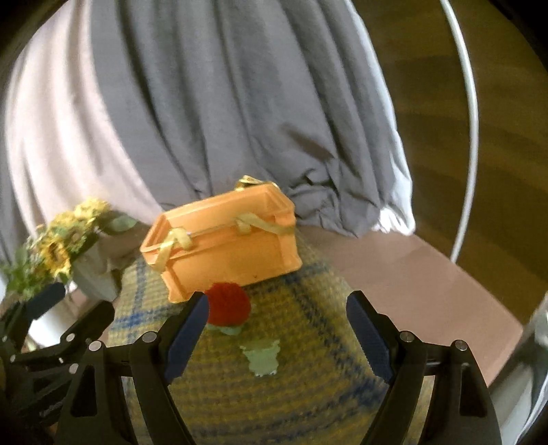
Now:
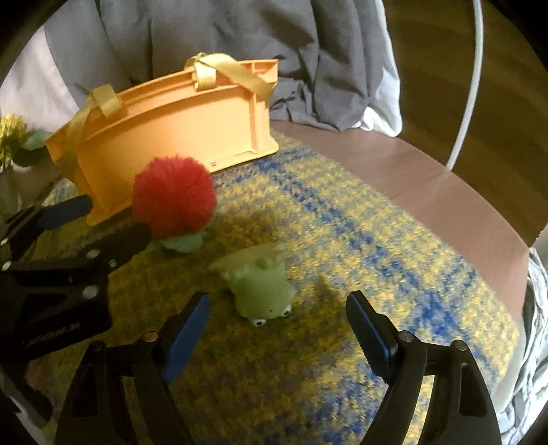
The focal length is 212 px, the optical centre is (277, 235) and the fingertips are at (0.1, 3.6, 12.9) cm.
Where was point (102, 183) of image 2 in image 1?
[180, 280]
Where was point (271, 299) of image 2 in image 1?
[266, 367]
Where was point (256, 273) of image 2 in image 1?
[258, 354]
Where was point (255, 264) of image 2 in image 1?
[259, 350]
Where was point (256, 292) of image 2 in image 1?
[259, 362]
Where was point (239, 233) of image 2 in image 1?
[262, 328]
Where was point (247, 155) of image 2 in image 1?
[278, 271]
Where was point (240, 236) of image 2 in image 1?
[262, 330]
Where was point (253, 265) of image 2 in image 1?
[258, 350]
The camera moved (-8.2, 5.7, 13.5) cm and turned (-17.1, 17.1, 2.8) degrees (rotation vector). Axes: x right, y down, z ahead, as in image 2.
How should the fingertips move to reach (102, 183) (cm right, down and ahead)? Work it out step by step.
Match in image 1: (180, 280)
Lens distortion: too large to triangulate
Depth by eye ≈ 18.2 cm
Right of the camera ≈ -20.8 cm
Down from the camera ≈ -6.2 cm
From the fingertips = (right, down, depth) − fingertips = (-20.8, -6.2, 18.2) − (0.1, 3.6, 12.9) = (-20.9, -9.8, 5.3) cm
If I closed now, would that point be between the fingertips? no
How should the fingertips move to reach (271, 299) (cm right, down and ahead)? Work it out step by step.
Match in image 1: (266, 367)
Lens distortion: significant, but it mostly cancels in the depth
With the camera's turn undone = (266, 367) rotated by (17.1, -17.1, -2.8) degrees = (210, 297)
Disparity in x = 210 − 271 = -61 px
Pixels from centre = 210 − 277 = -67 px
Depth = (focal length × move right − pixels from centre × move ahead) / disparity = (212 × (-8.2) − (-67) × 13.5) / (-61) = (-1738.4 − (-904.5)) / (-61) = -833.9 / (-61) = 13.7 cm
Right of the camera ≈ -0.4 cm
Down from the camera ≈ 4.3 cm
From the fingertips = (right, down, depth) − fingertips = (-0.4, 4.3, 13.7) − (0.1, 3.6, 12.9) = (-0.5, 0.7, 0.8) cm
If I closed now, would that point be between the fingertips? maybe
